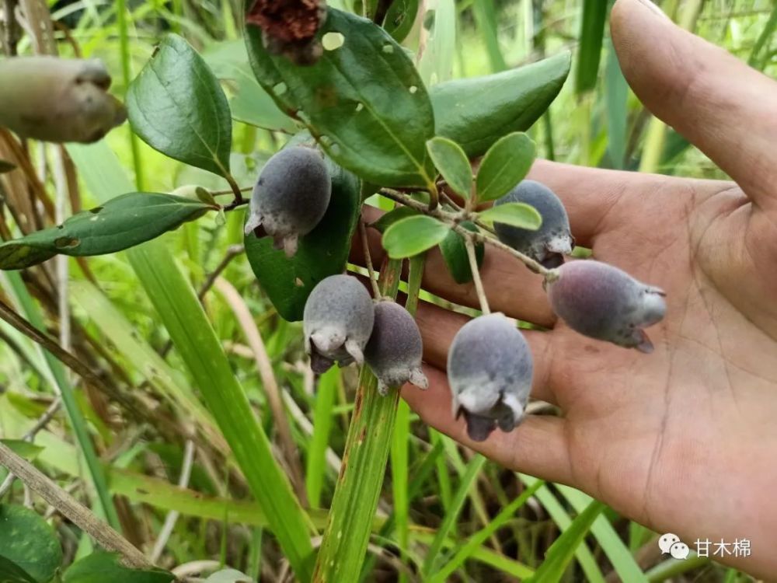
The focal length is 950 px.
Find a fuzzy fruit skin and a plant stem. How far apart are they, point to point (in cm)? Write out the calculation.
Fuzzy fruit skin: at (489, 375), depth ≈ 19.2 cm
Plant stem: at (467, 233), depth ≈ 20.9 cm
Difference in the image plane ≈ 3.0 cm
Depth difference = 20.9 − 19.2 = 1.7 cm
Total distance = √(difference in the image plane² + depth difference²) = √(3.0² + 1.7²) = 3.4 cm
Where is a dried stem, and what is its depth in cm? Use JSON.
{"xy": [476, 275], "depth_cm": 20.9}
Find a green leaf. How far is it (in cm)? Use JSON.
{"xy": [356, 99], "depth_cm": 20.5}
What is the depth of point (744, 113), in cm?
27.9
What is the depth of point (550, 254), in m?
0.229
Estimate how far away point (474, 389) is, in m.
0.192
